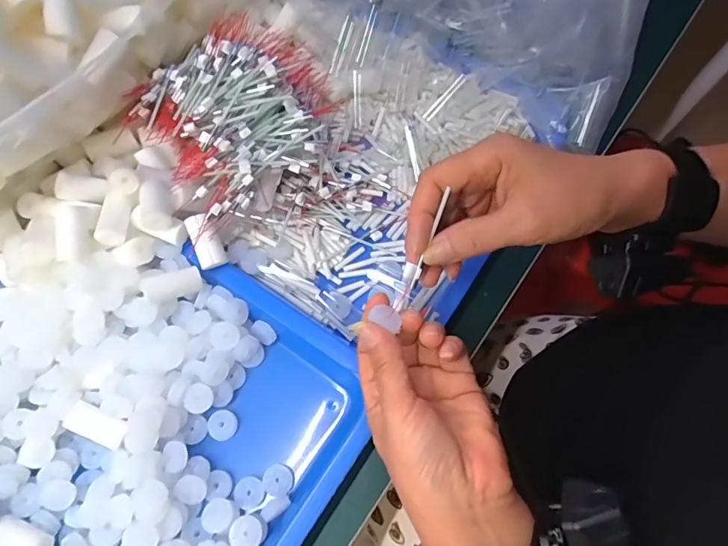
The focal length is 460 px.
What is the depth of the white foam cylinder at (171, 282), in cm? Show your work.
Edge pixels: (141, 291), (200, 275)
True size: about 4.6 cm
Apparent size = sqrt((200 - 141)^2 + (291 - 275)^2) = 61 px
Depth = focal length * true size / apparent size = 460 * 4.6 / 61 = 34.7 cm
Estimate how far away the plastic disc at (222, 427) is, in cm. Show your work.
Edge pixels: (222, 409), (222, 441)
True size: about 2.4 cm
Apparent size = 441 - 409 = 32 px
Depth = focal length * true size / apparent size = 460 * 2.4 / 32 = 34.5 cm
